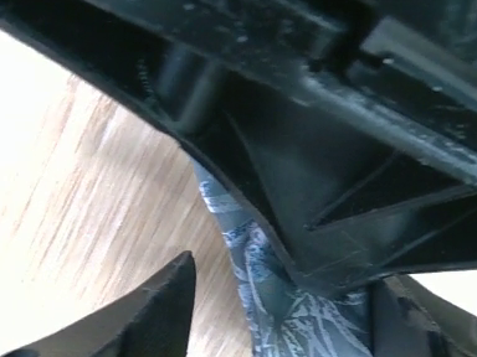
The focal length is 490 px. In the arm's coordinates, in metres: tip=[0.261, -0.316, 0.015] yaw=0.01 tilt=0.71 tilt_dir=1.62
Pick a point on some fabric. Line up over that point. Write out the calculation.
Fabric: pixel (308, 334)
Going straight down, the gripper lands at: (283, 259)
Gap right in the image ≈ 0.008 m
Gap up in the image ≈ -0.016 m
Image right, in the arm's axes = (cos(yaw), sin(yaw)) = (cos(0.01), sin(0.01)) = (1.000, 0.010)
Image up, in the arm's axes = (-sin(yaw), cos(yaw)) = (-0.010, 1.000)
Move = gap right × image right + gap up × image up = 0.008 × (1.000, 0.010) + (-0.016) × (-0.010, 1.000) = (0.008, -0.016) m
Target = tip + move = (0.261, -0.316) + (0.008, -0.016) = (0.269, -0.332) m
Length of the move = √(0.008² + (-0.016)²) = 0.018 m
Lined up before moving (within 0.02 m)? 0.018 < 0.02, so yes
